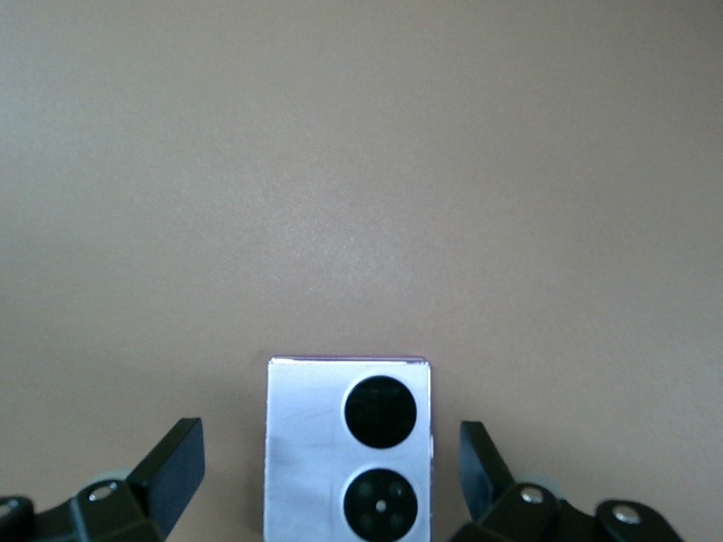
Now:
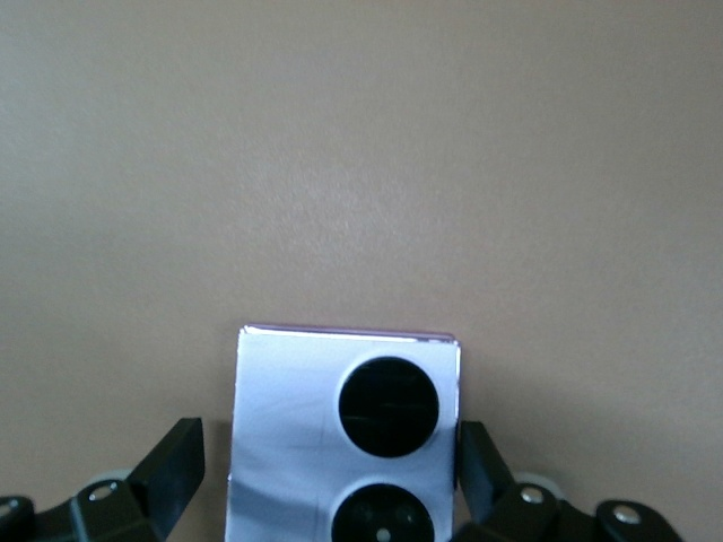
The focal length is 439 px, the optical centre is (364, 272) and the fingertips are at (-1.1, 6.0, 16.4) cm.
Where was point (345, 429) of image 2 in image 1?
[349, 430]
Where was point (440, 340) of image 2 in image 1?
[415, 362]
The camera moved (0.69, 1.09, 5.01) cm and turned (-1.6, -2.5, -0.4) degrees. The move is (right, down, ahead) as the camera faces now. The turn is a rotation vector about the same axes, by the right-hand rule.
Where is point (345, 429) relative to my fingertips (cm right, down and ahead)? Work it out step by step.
In image 1: (349, 430)
Lens distortion: small
With the camera's turn undone = (349, 430) rotated by (1.6, 2.5, 0.4) degrees = (367, 416)
Disparity in x = 367 - 345 = 22 px
Pixels from centre = 367 - 364 = 3 px
Depth = (focal length * move right - pixels from centre * move ahead) / disparity = (439 * 0.69 - 3 * 5.01) / 22 = (302.91 - 15.03) / 22 = 287.88 / 22 = 13.1 cm
Right of the camera = (x - centre x) * depth / focal length = (345 - 364) * 13.1 / 439 = -0.6 cm
Down from the camera = (y - centre y) * depth / focal length = (429 - 272) * 13.1 / 439 = 4.7 cm
From the fingertips = (right, down, depth) - fingertips = (-0.6, 4.7, 13.1) - (-1.1, 6.0, 16.4) = (0.5, -1.3, -3.3) cm
Between the fingers? maybe
